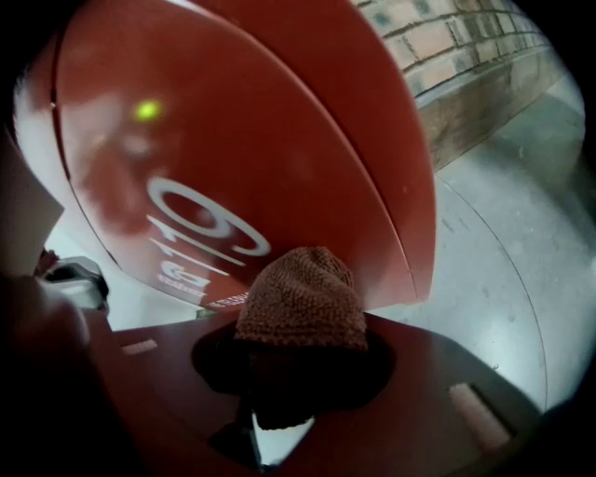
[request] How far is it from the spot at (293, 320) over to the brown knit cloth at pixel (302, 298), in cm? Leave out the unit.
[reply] 1.3
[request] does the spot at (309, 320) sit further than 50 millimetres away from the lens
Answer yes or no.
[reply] Yes.
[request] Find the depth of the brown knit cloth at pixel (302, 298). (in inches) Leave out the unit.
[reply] 3.1
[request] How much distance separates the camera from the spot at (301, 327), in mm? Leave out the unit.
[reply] 68
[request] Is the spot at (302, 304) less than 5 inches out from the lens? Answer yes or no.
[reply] Yes.
